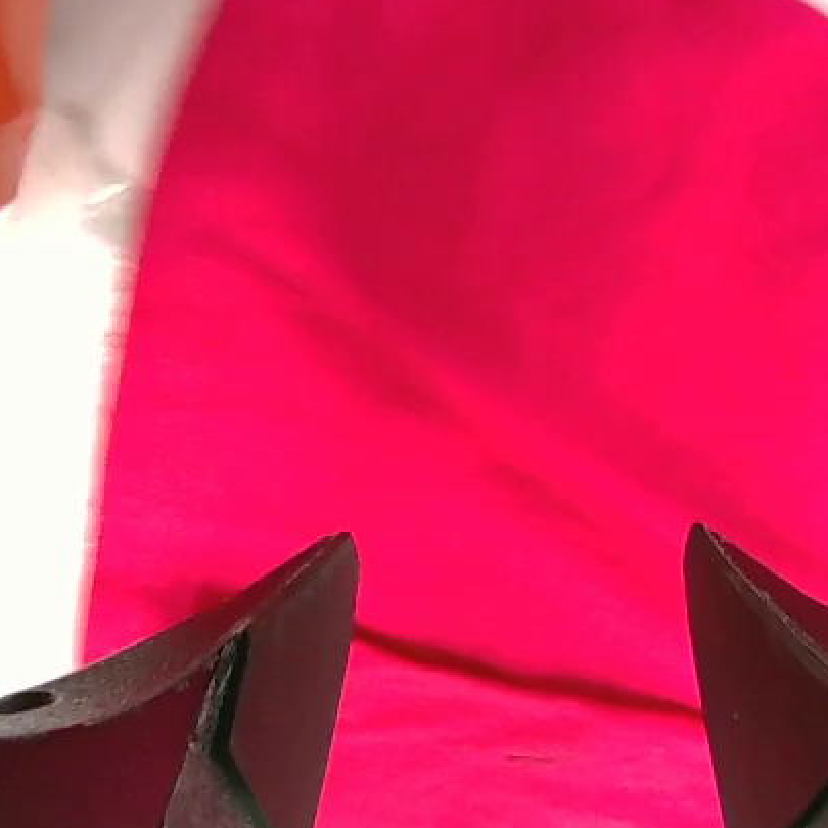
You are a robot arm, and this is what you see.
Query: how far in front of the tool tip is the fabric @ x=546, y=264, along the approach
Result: 5.9cm
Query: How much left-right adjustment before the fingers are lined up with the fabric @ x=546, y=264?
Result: right: 0.7cm
